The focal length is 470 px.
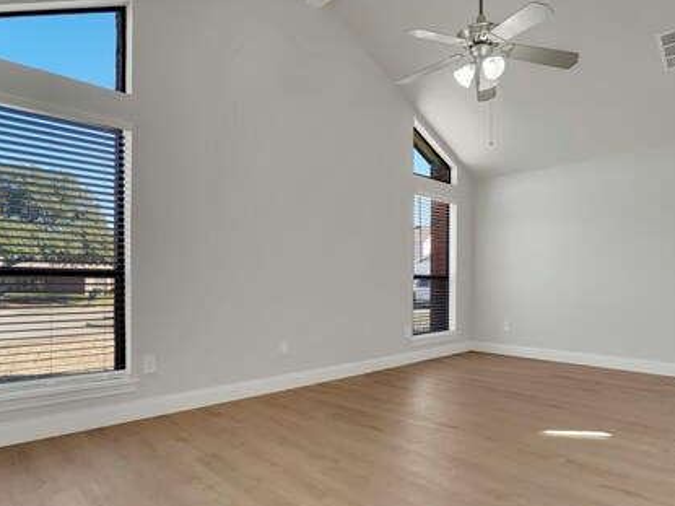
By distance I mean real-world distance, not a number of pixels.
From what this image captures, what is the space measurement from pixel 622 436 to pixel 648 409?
86 cm

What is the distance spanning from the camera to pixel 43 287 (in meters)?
3.26

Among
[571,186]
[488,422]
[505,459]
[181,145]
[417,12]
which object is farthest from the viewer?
[571,186]

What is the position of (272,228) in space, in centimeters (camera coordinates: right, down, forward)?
(-58, -21, 438)

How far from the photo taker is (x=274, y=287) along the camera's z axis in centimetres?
437

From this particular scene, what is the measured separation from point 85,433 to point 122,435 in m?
0.26

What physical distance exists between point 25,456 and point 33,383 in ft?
1.61

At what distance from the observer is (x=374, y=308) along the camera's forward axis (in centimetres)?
523

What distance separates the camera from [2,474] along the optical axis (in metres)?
2.59

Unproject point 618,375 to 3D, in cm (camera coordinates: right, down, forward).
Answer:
(304, 132, 478)

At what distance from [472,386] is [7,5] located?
15.0 ft

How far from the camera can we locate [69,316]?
3353 millimetres

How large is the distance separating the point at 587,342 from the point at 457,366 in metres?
1.61

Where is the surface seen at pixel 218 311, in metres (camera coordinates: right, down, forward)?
(-0.97, 0.50, 3.99)

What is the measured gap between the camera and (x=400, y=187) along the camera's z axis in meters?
5.62

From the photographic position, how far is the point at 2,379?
3088mm

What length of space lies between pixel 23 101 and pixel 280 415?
2.69 metres

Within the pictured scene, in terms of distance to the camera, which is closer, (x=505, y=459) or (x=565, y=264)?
(x=505, y=459)

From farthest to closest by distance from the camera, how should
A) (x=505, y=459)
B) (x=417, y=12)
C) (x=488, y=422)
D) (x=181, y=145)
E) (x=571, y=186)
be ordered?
(x=571, y=186), (x=417, y=12), (x=181, y=145), (x=488, y=422), (x=505, y=459)

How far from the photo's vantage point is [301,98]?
4.70m

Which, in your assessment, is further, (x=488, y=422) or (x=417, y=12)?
(x=417, y=12)

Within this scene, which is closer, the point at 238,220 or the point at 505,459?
the point at 505,459

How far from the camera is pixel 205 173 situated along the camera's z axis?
400cm
